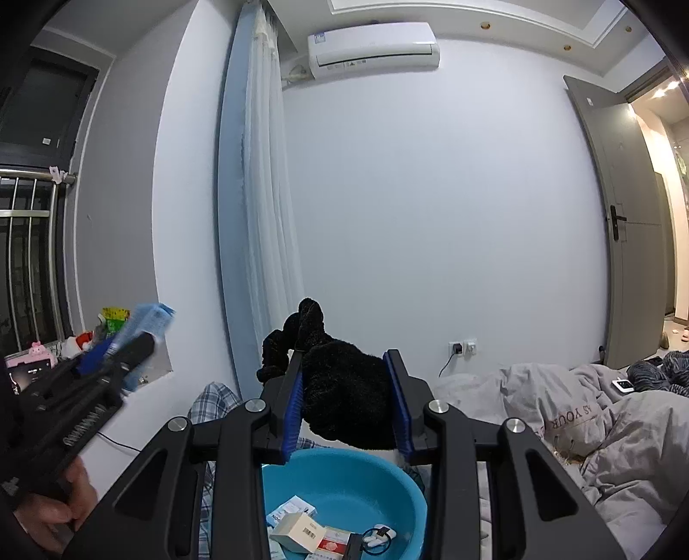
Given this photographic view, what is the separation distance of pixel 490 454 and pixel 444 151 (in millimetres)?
1553

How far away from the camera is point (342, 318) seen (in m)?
1.487

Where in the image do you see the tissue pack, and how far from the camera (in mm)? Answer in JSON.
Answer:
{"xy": [151, 321], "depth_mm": 165}

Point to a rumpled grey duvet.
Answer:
[581, 414]

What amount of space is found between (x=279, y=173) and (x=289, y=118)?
0.690 m

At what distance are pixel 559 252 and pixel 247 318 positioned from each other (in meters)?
1.707

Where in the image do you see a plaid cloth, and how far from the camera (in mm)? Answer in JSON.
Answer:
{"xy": [211, 401], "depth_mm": 574}

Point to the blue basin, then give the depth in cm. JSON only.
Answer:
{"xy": [345, 478], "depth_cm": 42.5}

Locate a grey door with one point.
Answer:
(620, 216)

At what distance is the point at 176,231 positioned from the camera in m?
0.732

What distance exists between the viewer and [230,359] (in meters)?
0.974

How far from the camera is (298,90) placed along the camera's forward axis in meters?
1.375

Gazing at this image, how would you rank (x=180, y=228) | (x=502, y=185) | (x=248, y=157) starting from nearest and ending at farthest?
(x=180, y=228), (x=248, y=157), (x=502, y=185)

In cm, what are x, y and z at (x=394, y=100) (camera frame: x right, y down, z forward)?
(30.8, -112.3, 128.1)

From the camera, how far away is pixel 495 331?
4.359ft

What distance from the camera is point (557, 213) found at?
116.4 centimetres

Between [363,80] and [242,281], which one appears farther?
[363,80]

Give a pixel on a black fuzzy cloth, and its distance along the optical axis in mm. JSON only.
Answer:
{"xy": [345, 388], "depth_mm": 96}

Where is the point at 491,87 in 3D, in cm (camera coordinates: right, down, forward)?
(96.0, -129.4, 113.6)

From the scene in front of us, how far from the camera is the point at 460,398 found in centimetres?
47.6

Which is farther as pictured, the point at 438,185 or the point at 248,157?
the point at 438,185

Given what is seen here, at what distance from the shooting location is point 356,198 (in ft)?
4.586

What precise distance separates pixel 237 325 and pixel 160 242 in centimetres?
41.8
